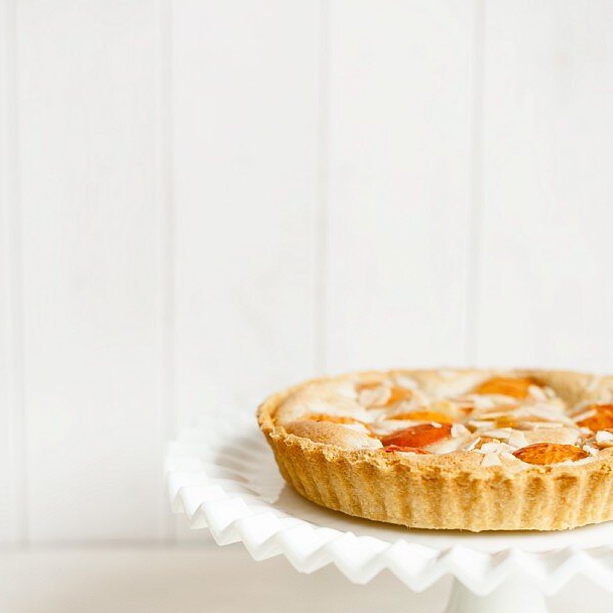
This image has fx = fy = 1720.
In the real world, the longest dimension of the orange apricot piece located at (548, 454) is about 3 centimetres.
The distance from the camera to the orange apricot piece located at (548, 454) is 82 centimetres.
